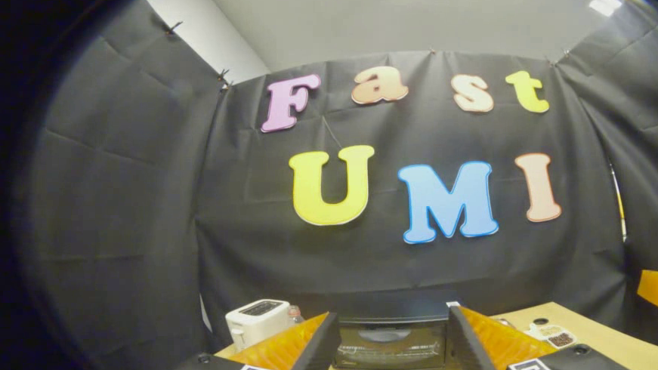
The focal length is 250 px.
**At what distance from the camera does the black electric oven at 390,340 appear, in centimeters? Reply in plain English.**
Looking through the camera, the black electric oven at 390,340 is about 41.8 cm away.

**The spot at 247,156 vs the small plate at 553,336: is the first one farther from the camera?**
yes

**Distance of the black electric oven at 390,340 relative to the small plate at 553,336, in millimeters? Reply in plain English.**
In the real scene, the small plate at 553,336 and the black electric oven at 390,340 are separated by 489 mm, point to point.

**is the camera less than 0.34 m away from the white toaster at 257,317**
no

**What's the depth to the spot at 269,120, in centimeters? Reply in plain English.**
The distance from the camera to the spot at 269,120 is 111.5 cm.

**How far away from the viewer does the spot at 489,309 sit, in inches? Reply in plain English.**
Along the camera's viewing axis, the spot at 489,309 is 25.5 in out.

